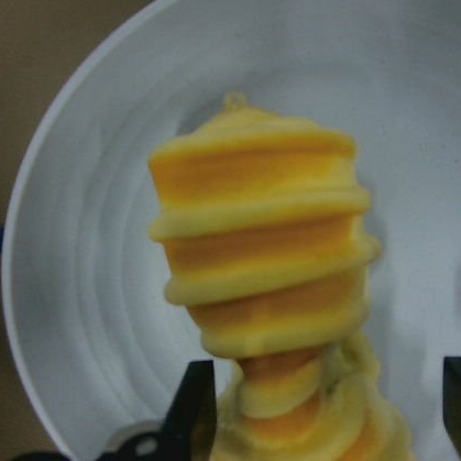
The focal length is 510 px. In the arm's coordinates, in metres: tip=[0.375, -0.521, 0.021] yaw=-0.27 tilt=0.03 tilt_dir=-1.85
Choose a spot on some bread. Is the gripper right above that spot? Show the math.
Bread: at (260, 229)
Going straight down, the gripper lands at: (327, 381)
Offset right in the image ≈ -0.018 m
Offset up in the image ≈ 0.054 m
Image right, in the arm's axes = (cos(yaw), sin(yaw)) = (cos(-0.27), sin(-0.27)) = (0.964, -0.267)
Image up, in the arm's axes = (-sin(yaw), cos(yaw)) = (0.267, 0.964)
Move = offset right * image right + offset up * image up = -0.018 * (0.964, -0.267) + 0.054 * (0.267, 0.964) = (-0.003, 0.057) m
Goal = tip + move = (0.375, -0.521) + (-0.003, 0.057) = (0.372, -0.464) m
Length of the move = sqrt((-0.003)^2 + 0.057^2) = 0.057 m
Lined up (within 0.02 m)? 0.057 >= 0.02, so no
